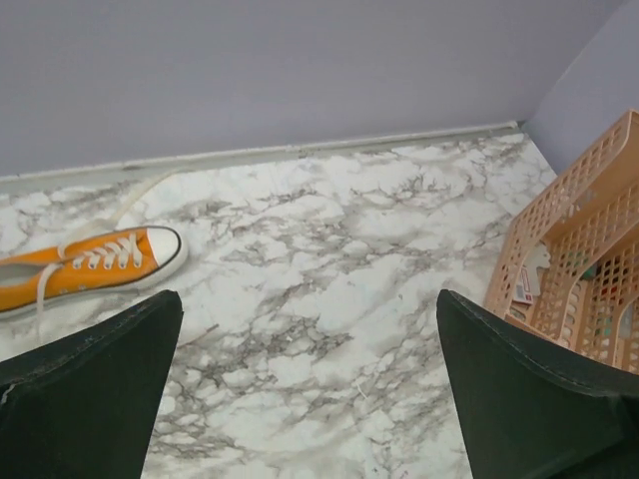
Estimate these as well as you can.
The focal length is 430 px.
Which of these is closer to the viewer: the spot at <423, 387> or the spot at <306, 91>? Use a full sentence.
Answer:
Of the spot at <423, 387> and the spot at <306, 91>, the camera is closer to the spot at <423, 387>.
Looking at this photo, what's the depth of the orange sneaker at <71, 269> in meters? Use a full sentence.
Answer:
From the lens, the orange sneaker at <71, 269> is about 0.517 m away.
closer to camera: the spot at <289, 443> or the spot at <355, 61>? Use a full sentence.
Answer:
The nearer to the camera, of the spot at <289, 443> and the spot at <355, 61>, is the spot at <289, 443>.
Quick one: the spot at <292, 127> nearer the lens than the spot at <155, 218>? Reply YES or NO.
Answer:
NO
What is the depth value of the back wall at <201, 70> in meters? Use a full sentence.
Answer:
The back wall at <201, 70> appears at a camera distance of 0.591 m.
Measure the straight-line distance from the back wall at <201, 70> to the orange sneaker at <71, 269>. (Unit: meters) Use a full sentence.
Answer:
Going straight from the back wall at <201, 70> to the orange sneaker at <71, 269> covers 0.307 m.
How far does the spot at <450, 143> lie from the point of view of this shot in meters? Tell me briefly.
Answer:
The spot at <450, 143> is at a depth of 0.867 m.
